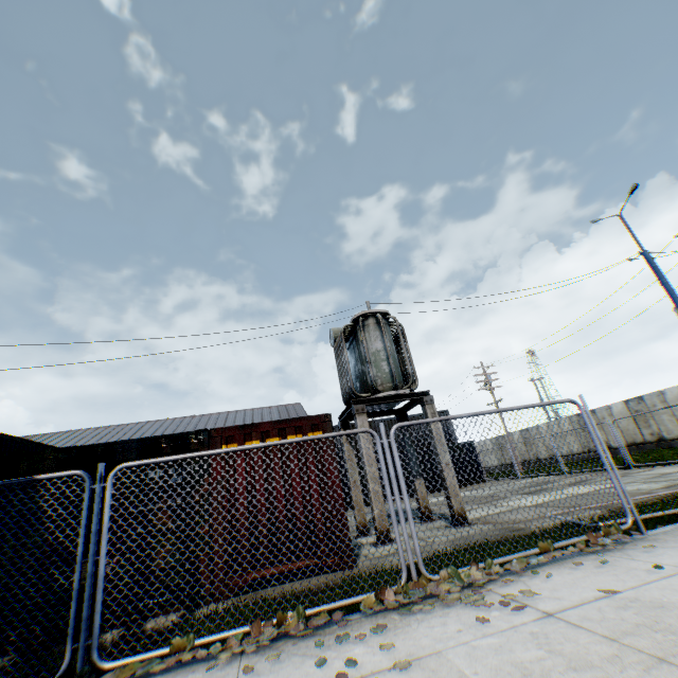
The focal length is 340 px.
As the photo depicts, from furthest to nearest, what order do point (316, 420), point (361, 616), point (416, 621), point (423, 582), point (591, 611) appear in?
point (316, 420), point (423, 582), point (361, 616), point (416, 621), point (591, 611)

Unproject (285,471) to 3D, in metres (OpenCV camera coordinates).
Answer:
(-1.11, 2.76, 7.04)

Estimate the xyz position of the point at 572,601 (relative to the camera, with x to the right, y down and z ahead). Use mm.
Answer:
(2367, 2657, 3436)

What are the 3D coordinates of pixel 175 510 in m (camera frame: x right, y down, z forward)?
(-3.09, 3.23, 6.41)

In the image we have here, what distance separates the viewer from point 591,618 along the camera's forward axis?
3037 mm

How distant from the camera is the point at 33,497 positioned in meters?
6.08

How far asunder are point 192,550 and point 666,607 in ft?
21.6

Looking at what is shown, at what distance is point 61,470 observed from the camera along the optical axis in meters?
6.29

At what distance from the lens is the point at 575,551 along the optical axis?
16.4ft

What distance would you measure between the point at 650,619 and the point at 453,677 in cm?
179

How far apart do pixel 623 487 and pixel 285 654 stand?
555 centimetres

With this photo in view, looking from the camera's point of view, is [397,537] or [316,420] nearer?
[397,537]

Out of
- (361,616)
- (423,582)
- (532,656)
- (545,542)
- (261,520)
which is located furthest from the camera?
(261,520)

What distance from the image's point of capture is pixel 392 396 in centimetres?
1010

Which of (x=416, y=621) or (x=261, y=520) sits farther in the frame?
(x=261, y=520)

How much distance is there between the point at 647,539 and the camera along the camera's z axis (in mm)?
4934

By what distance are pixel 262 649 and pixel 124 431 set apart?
5995cm

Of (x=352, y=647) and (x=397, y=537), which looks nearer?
(x=352, y=647)

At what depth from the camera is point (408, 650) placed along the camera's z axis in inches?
120

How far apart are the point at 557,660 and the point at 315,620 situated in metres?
2.53

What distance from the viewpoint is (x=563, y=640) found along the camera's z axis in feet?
9.10

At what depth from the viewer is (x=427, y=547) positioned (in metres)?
7.14

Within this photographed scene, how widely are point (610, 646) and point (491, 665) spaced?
2.98 feet
